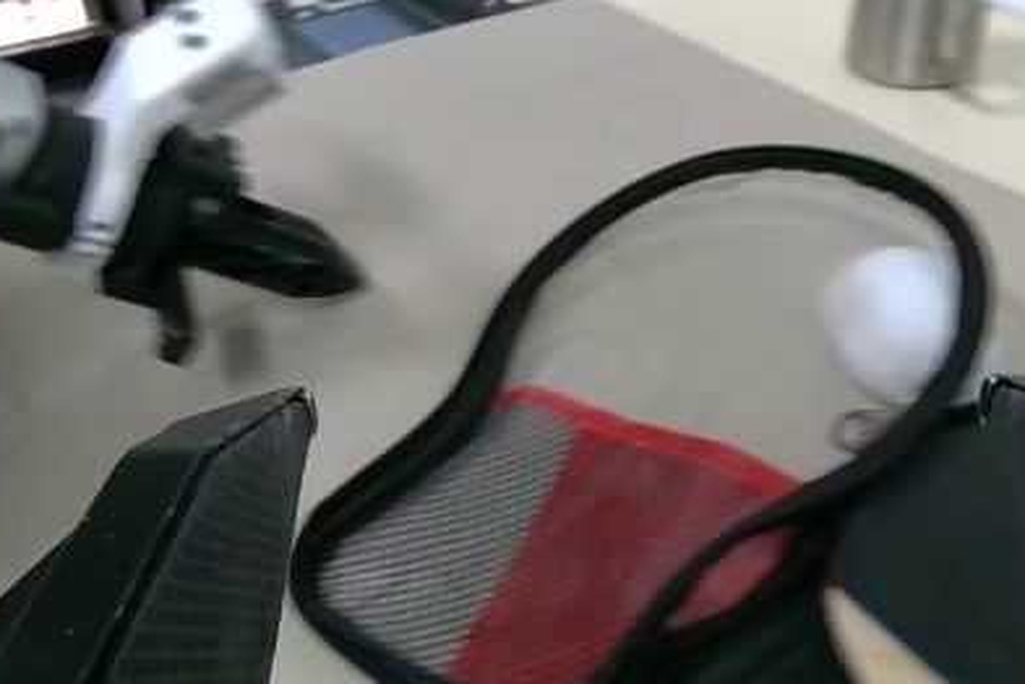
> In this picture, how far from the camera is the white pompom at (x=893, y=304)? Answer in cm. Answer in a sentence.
In this image, the depth of the white pompom at (x=893, y=304) is roughly 35.8 cm.
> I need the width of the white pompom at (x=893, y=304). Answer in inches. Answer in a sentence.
The width of the white pompom at (x=893, y=304) is 2.0 in.
